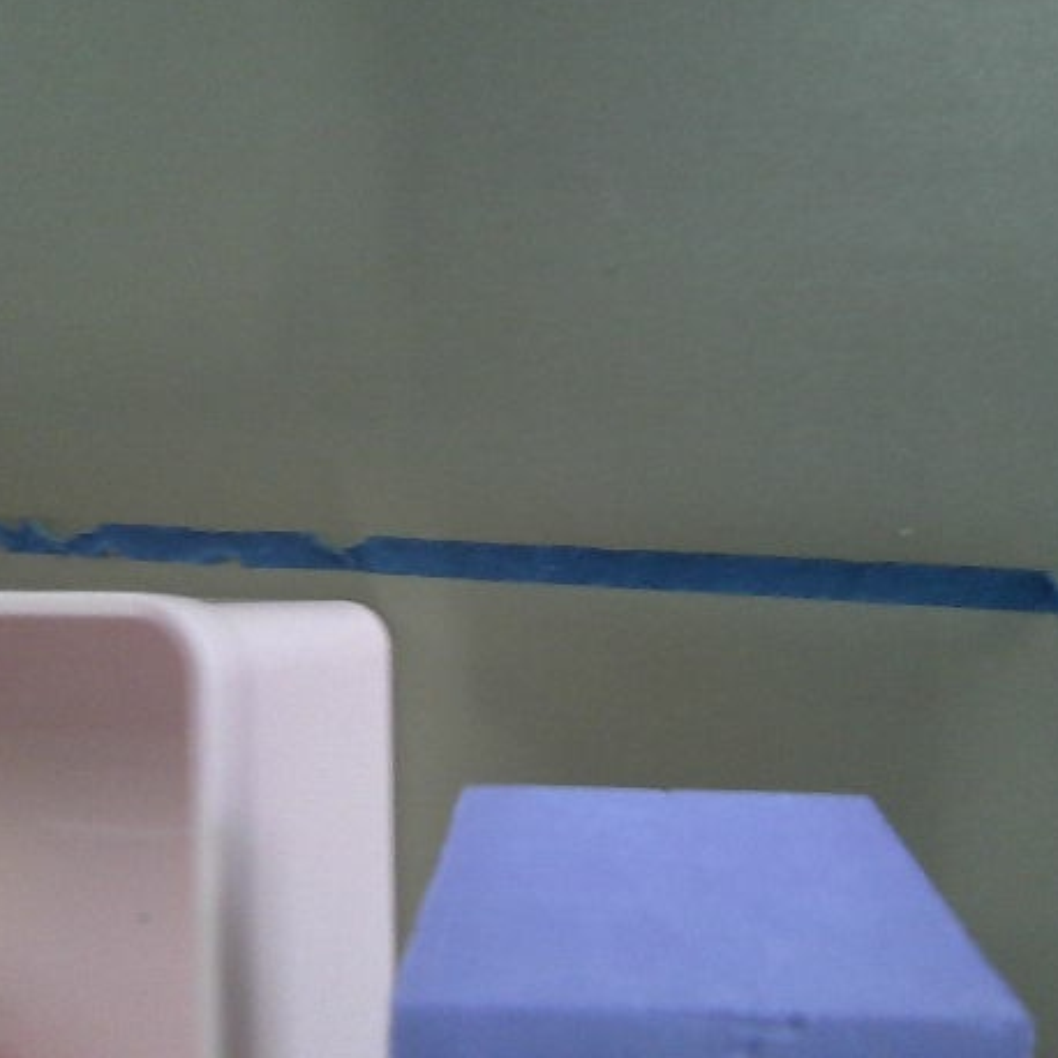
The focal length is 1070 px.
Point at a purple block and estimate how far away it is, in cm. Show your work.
Location: (601, 920)
Opposite edges: (419, 922), (957, 922)
Size in the image = 957 − 419 = 538 px
Real size ≈ 5.3 cm
Distance from the camera = focal length × real size ÷ size in the image = 1070 × 5.3 ÷ 538 = 10.5 cm
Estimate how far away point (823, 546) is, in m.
0.26
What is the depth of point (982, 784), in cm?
25.1
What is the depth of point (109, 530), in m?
0.30
